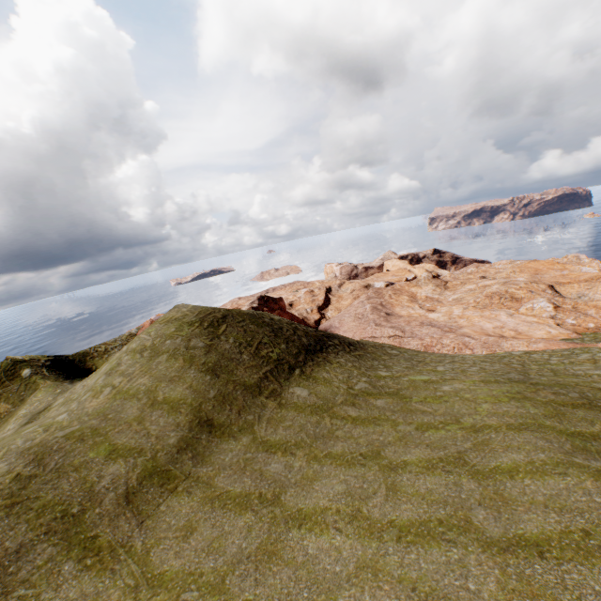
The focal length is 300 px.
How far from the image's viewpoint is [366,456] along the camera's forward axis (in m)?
12.0

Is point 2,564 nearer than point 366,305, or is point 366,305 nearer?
point 2,564

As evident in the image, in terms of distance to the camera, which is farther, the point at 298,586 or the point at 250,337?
the point at 250,337

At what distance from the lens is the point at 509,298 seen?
38906 mm

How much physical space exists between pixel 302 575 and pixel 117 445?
33.2 feet

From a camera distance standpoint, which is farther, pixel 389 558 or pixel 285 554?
pixel 285 554

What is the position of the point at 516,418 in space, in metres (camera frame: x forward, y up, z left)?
(12.96, -5.08, -9.34)

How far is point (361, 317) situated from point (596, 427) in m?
35.0

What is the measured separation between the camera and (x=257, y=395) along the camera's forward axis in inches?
658

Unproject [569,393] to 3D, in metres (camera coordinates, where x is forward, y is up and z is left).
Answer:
(15.01, -4.67, -13.44)

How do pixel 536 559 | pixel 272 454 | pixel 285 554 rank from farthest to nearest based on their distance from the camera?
pixel 272 454 → pixel 285 554 → pixel 536 559

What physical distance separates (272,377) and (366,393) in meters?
5.73

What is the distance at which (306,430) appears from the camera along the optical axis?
1445 cm

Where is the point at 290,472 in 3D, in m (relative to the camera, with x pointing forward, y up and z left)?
(11.91, -6.83, 0.39)

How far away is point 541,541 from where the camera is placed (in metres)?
6.80

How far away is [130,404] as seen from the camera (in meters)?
16.0

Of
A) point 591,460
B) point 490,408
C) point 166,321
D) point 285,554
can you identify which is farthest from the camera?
point 166,321

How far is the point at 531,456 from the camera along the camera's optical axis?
9961 mm

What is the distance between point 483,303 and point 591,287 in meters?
12.2

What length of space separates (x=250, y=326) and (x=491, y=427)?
51.7 ft

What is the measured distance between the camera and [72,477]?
11812 mm

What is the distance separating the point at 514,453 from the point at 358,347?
16.8 metres

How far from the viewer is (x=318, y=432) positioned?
1428 centimetres
